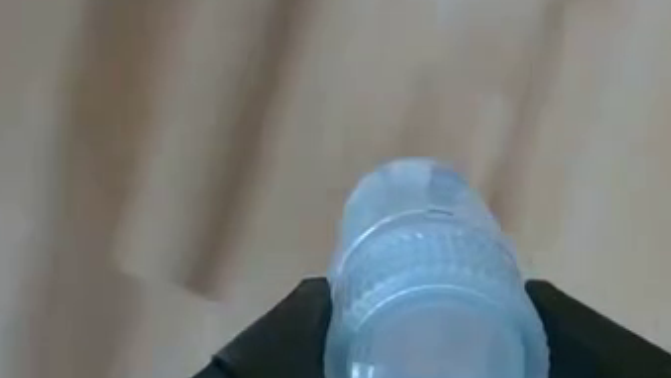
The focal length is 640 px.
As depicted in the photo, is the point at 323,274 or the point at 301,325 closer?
the point at 301,325

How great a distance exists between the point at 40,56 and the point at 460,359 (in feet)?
0.775

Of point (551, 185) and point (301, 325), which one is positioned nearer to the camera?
point (301, 325)

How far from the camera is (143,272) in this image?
266mm

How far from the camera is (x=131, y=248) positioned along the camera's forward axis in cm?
26.6

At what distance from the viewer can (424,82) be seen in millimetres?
253

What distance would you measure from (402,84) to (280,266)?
8.8cm

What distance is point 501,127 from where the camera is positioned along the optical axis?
25.2cm

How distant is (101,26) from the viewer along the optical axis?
0.262m

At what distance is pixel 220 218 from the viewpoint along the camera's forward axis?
0.262 m

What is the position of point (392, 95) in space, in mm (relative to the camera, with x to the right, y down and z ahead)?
(23, -37, 255)

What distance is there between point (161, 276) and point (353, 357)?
19.3 cm

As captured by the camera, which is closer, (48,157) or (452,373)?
(452,373)

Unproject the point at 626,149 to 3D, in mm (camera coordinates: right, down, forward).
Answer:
(116, -16, 248)

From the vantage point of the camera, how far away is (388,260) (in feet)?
0.310

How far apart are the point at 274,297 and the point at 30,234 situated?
103 mm

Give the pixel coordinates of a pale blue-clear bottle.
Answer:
(424,268)

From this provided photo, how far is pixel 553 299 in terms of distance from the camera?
9.5cm
